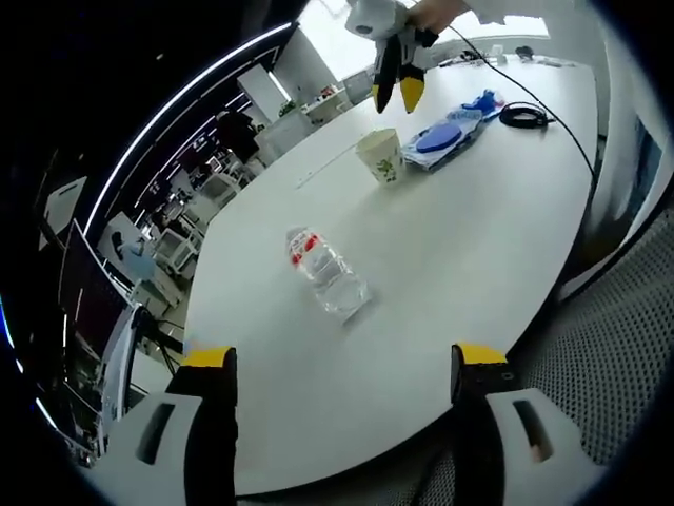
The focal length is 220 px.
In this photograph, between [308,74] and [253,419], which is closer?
[253,419]

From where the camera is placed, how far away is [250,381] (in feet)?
0.77

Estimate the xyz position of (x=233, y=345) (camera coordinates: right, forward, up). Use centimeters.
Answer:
(-17.5, 29.8, -15.0)

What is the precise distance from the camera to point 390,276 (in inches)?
9.35

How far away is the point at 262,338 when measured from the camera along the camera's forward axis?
276 millimetres

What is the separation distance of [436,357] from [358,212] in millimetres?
247

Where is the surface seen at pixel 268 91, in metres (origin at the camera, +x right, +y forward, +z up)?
(-2.015, 4.536, 4.226)

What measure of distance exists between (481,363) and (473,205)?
0.705 ft

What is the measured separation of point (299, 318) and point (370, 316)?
0.319 feet

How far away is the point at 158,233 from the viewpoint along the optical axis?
2355mm

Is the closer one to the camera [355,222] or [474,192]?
[474,192]

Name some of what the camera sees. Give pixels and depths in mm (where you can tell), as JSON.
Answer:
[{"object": "white table", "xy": [494, 242], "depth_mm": 190}, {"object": "cup", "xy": [380, 156], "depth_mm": 300}, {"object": "black cable", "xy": [523, 115]}, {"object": "bottle", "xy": [325, 277], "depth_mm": 226}, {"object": "wipes pack", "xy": [444, 140], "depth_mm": 331}]

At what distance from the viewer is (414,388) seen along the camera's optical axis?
149mm

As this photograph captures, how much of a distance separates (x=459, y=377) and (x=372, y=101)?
1170mm

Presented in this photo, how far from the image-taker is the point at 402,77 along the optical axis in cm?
22.0

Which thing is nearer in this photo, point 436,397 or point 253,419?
point 436,397

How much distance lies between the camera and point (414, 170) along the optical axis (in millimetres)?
345

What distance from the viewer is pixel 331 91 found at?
315.1 cm
